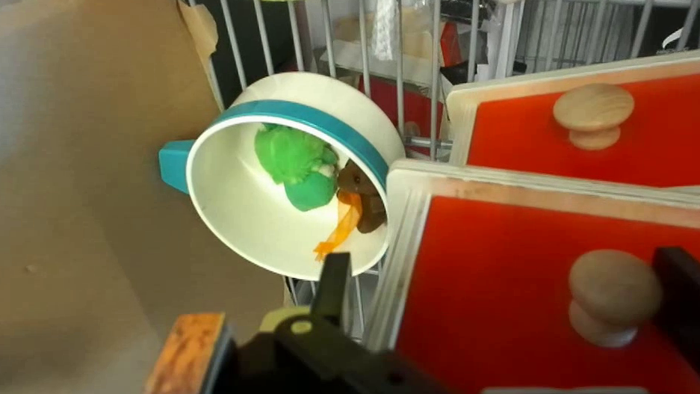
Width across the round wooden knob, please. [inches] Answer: 0.9 inches
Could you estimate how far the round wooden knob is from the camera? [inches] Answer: 5.8 inches
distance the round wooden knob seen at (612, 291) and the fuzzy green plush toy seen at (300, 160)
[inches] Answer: 8.9 inches
